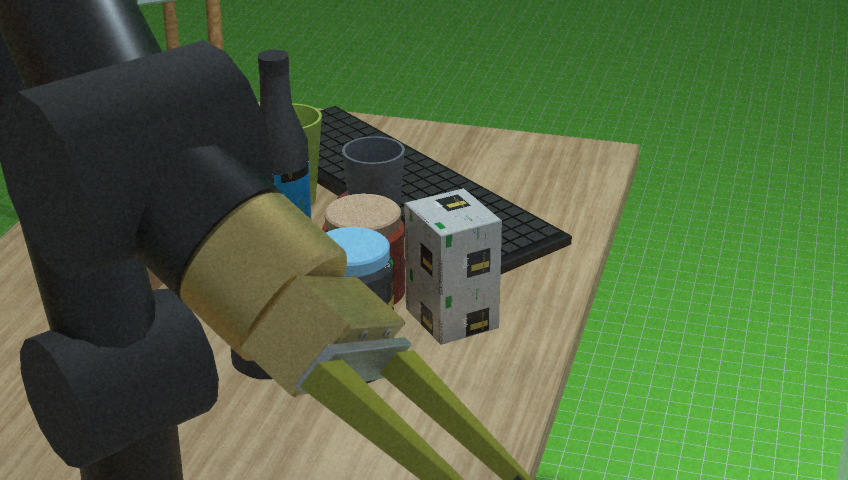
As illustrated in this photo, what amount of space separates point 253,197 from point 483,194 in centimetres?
94.1

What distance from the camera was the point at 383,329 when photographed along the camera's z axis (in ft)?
2.320

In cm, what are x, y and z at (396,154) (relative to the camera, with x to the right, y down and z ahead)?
(-2.9, -9.0, 153.0)

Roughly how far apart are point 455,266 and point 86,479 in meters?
0.444

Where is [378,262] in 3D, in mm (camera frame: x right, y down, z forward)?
(-40, 20, 1284)

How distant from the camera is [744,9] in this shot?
393.3cm

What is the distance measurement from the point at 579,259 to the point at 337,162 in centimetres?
33.2

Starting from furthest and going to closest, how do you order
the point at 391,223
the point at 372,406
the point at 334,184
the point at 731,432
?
the point at 731,432 → the point at 334,184 → the point at 391,223 → the point at 372,406

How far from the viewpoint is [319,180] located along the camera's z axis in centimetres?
168.3

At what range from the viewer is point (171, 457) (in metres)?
1.042

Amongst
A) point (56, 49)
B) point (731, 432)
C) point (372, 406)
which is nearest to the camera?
point (372, 406)

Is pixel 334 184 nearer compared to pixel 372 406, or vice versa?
pixel 372 406

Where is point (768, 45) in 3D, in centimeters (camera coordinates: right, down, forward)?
(87.7, -49.5, 370.8)

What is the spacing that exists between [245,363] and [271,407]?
0.175 ft

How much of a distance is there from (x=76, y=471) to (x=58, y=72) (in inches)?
22.87

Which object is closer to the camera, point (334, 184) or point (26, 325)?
point (26, 325)

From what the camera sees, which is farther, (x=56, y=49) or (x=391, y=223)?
(x=391, y=223)

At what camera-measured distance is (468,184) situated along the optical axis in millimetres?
1652

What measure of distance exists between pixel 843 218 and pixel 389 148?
5.339ft

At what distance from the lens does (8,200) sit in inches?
117.56

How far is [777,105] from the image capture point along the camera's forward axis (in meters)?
3.385

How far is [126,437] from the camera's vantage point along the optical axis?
39.09 inches

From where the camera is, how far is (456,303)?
1.382 meters
